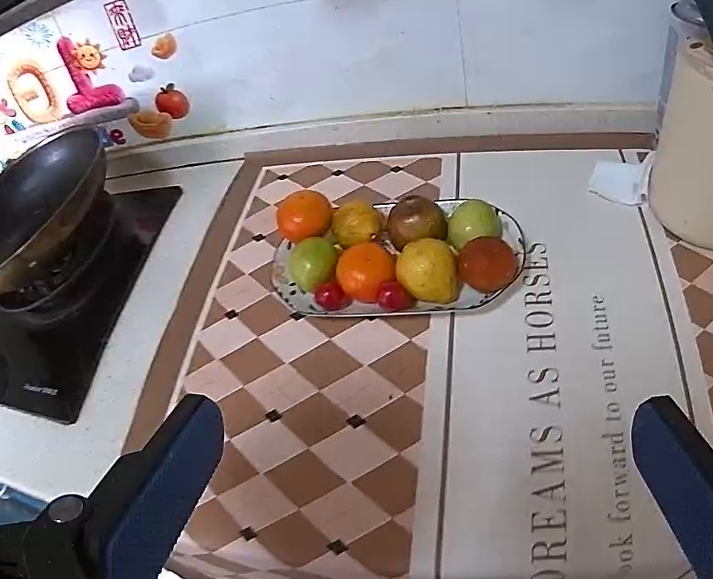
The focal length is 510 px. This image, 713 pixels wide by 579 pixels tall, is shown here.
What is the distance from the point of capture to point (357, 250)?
0.52m

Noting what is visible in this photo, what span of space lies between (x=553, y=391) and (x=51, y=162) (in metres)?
0.78

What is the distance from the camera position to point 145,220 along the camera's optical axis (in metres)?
0.74

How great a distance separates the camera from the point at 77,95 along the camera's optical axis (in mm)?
737

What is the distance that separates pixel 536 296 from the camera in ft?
1.66

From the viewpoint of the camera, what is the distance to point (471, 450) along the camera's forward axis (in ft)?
1.39

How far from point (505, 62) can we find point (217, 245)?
1.481 feet

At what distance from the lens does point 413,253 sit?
1.615ft

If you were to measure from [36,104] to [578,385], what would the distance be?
951mm

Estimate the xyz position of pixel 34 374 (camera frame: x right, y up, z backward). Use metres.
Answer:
(-0.440, -0.120, -0.591)

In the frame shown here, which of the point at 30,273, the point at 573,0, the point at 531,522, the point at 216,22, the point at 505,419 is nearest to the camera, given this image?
the point at 531,522

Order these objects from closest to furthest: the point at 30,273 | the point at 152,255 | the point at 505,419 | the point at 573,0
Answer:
the point at 505,419 < the point at 573,0 < the point at 30,273 < the point at 152,255

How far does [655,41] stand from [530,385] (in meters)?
0.47

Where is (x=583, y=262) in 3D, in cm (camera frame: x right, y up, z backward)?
(24.6, 2.7, -51.9)

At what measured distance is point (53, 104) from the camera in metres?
0.75

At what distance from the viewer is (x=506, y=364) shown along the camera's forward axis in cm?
46.8

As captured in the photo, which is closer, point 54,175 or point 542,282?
point 542,282

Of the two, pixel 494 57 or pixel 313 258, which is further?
pixel 494 57

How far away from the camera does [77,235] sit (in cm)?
60.5

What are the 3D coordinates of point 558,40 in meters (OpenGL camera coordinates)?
(0.251, 0.318, -0.561)

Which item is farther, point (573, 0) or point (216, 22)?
point (216, 22)

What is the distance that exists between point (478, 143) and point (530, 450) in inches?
17.42

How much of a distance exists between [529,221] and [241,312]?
0.35 m
